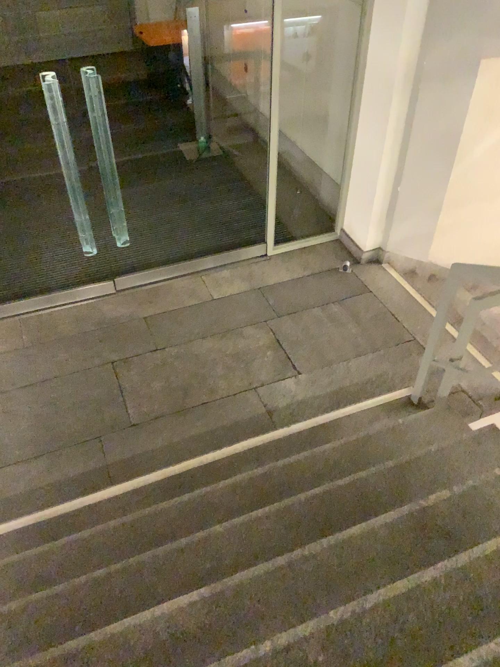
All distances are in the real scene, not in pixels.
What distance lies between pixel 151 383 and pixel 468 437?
1874mm

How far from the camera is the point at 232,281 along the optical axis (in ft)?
14.0

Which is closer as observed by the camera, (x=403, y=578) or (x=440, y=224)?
(x=403, y=578)

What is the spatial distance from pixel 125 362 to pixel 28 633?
6.29 ft

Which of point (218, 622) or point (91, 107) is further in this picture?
point (91, 107)

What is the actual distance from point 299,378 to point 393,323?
0.87m

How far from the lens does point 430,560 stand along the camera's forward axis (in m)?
1.95

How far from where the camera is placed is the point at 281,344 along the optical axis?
3.73m

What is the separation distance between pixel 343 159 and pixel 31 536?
3.45m

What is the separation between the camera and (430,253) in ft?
15.3

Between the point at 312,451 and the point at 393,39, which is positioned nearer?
the point at 312,451

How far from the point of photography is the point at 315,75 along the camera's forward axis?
4719mm

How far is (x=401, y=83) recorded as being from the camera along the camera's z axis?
3.51 metres

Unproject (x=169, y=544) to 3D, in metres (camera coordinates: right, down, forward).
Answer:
(-0.33, 0.89, 2.26)

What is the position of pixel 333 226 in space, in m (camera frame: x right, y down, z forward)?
(0.73, -0.87, 4.80)

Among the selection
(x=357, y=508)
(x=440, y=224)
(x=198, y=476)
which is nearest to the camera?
(x=357, y=508)

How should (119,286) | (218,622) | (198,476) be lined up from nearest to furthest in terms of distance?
1. (218,622)
2. (198,476)
3. (119,286)

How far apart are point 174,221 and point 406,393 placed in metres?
2.68

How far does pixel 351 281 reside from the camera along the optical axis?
14.0 ft

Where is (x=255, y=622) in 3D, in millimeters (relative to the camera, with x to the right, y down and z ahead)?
(21, 967, 1803)

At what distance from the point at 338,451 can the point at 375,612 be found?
3.53ft

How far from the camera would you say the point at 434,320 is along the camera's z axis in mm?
2797

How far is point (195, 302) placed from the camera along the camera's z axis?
160 inches
